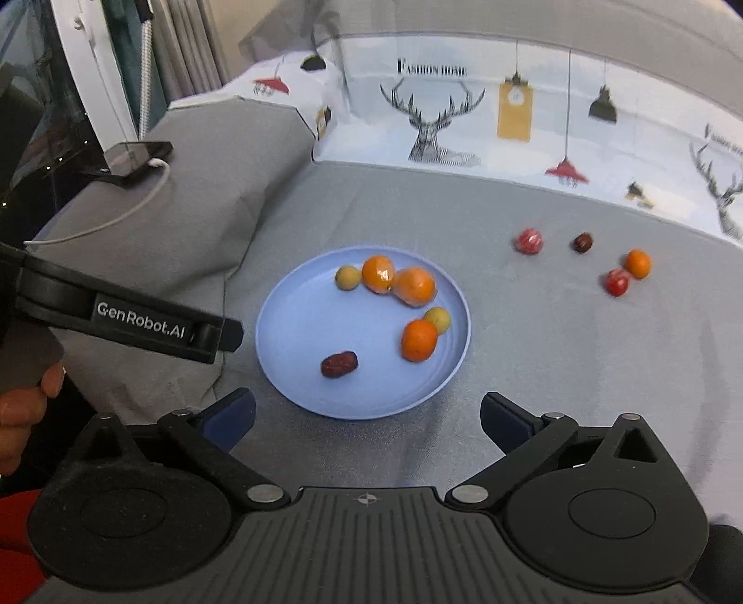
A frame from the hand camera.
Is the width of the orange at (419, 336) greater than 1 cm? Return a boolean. true
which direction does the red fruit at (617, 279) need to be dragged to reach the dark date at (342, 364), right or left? left
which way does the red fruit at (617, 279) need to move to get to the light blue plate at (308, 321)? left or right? left
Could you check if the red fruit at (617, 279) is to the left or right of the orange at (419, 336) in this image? right
